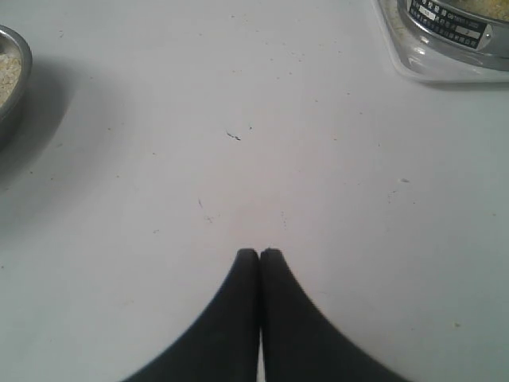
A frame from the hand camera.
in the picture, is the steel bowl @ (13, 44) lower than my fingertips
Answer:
no
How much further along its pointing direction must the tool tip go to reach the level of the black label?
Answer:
27.0 centimeters
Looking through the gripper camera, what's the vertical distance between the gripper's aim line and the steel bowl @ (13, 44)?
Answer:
5.6 centimeters up
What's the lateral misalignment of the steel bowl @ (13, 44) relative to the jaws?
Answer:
21.8 centimeters to the left
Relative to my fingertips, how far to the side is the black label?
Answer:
17.8 centimeters to the right
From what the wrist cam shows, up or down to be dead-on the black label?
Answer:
up
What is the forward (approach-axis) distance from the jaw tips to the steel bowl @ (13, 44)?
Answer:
27.4 centimeters
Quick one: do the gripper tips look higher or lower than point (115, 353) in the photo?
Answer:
higher
